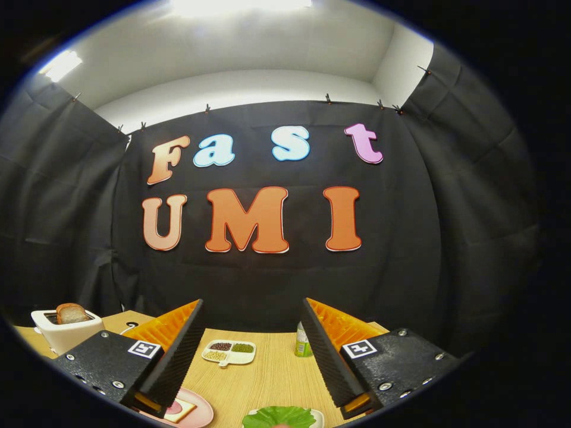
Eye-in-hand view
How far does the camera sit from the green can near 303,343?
~412 millimetres
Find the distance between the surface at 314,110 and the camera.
~1104 millimetres
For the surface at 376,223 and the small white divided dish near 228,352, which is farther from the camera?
the surface at 376,223
